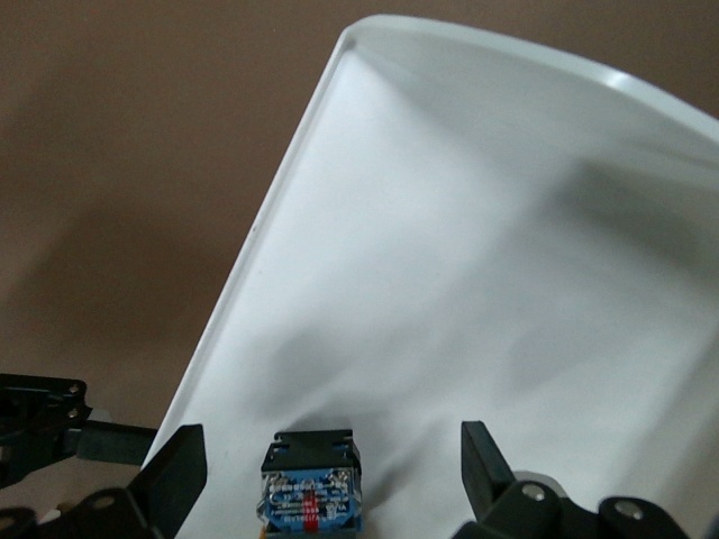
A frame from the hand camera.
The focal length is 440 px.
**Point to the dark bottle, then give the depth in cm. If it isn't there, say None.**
None

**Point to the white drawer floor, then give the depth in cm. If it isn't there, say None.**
[482, 258], 20.4cm

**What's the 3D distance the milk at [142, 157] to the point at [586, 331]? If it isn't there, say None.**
None

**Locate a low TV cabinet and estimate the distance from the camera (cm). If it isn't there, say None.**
None

